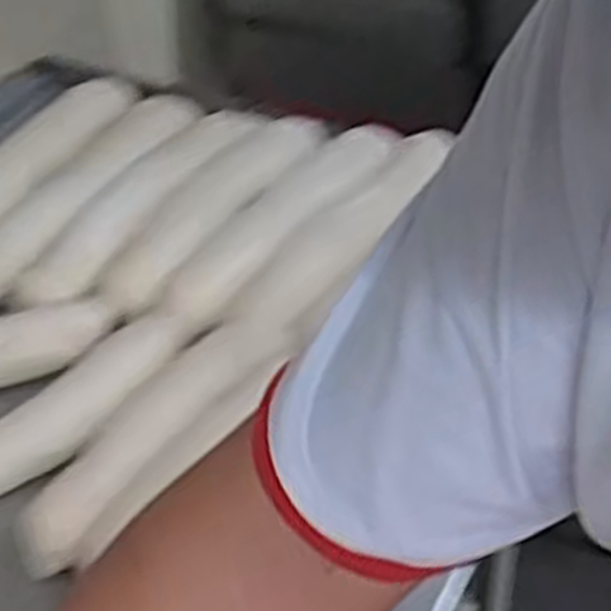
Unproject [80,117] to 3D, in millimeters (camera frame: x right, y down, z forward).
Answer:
(-211, -175, 1034)

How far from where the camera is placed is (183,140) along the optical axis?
98.7 centimetres

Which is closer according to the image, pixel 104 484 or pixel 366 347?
pixel 366 347

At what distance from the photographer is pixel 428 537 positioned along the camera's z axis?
35.1 centimetres

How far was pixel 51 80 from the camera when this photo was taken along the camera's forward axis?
1.152m

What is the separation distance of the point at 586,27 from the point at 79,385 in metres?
0.561

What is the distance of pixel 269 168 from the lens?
951 millimetres

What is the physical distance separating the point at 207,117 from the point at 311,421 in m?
0.701

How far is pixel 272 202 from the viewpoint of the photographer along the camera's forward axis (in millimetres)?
913

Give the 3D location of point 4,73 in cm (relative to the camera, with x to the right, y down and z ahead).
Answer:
(-30.8, -23.5, 113.3)

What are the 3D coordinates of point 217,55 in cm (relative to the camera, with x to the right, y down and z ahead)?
(-10.5, -29.5, 131.9)

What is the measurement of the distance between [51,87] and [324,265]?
456 millimetres

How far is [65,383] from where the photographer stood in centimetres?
76.6

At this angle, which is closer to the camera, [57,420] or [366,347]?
[366,347]

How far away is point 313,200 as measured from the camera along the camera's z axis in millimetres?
909

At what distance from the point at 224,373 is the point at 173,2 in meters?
0.654

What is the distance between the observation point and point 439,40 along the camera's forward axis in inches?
49.89

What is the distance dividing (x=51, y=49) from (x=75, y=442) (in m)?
0.570

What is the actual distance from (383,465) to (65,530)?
0.396 m

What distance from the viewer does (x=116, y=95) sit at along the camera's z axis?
1.059 meters
